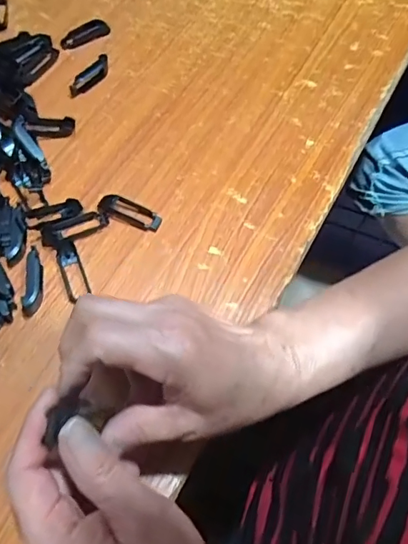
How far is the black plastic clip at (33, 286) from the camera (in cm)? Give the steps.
Opposite edges: (35, 247), (26, 317)
Actual span ≈ 5.6 cm
Apparent span = √((35 - 26)² + (317 - 247)²) = 71 px
Focal length ≈ 470 px
Depth = focal length × actual span / apparent span = 470 × 5.6 / 71 = 37.1 cm
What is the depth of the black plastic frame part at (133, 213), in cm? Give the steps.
Opposite edges: (97, 203), (161, 222)
Actual span ≈ 5.7 cm
Apparent span = √((161 - 97)² + (222 - 203)²) = 67 px
Depth = focal length × actual span / apparent span = 470 × 5.7 / 67 = 40.0 cm
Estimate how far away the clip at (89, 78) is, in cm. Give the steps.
Opposite edges: (70, 94), (108, 61)
Actual span ≈ 5.1 cm
Apparent span = √((108 - 70)² + (94 - 61)²) = 50 px
Depth = focal length × actual span / apparent span = 470 × 5.1 / 50 = 47.9 cm
